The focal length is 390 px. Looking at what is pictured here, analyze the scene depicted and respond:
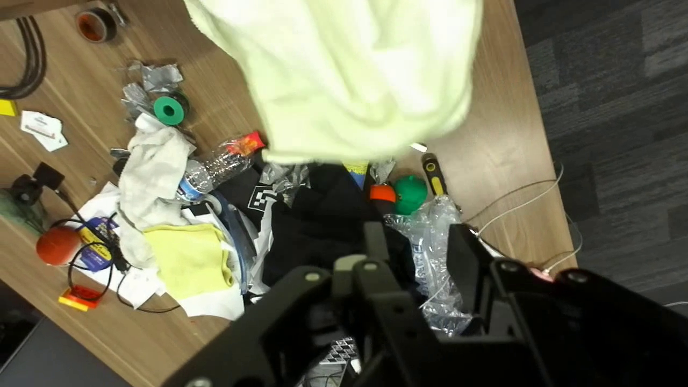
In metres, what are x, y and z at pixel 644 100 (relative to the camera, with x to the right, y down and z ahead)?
(0.999, -0.318, 1.318)

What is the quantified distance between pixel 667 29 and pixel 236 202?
1.367 m

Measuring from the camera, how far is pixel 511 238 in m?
0.779

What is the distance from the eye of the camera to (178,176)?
65.8 cm

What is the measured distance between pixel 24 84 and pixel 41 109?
0.152 ft

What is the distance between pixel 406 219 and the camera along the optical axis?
0.688 meters

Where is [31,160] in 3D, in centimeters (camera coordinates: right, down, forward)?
(-60.0, -6.8, 75.4)

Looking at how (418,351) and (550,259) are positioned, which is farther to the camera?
(550,259)

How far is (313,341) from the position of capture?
0.119 meters

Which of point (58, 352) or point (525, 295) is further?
point (58, 352)

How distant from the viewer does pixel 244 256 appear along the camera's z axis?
0.739 m

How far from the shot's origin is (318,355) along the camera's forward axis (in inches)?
4.75

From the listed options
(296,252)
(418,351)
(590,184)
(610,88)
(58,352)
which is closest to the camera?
(418,351)

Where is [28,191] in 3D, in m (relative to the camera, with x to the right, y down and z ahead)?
(-0.590, -0.009, 0.734)

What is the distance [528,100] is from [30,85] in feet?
2.711

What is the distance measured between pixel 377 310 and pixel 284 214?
581 millimetres

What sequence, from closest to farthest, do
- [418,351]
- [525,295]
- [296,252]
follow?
[418,351], [525,295], [296,252]

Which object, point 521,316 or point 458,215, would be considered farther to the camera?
point 458,215

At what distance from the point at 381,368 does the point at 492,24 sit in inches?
23.73

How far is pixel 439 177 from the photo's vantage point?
696 mm

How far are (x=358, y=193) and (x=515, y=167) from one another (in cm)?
28.6

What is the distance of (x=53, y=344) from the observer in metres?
1.112

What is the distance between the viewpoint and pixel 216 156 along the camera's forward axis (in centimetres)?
68.7
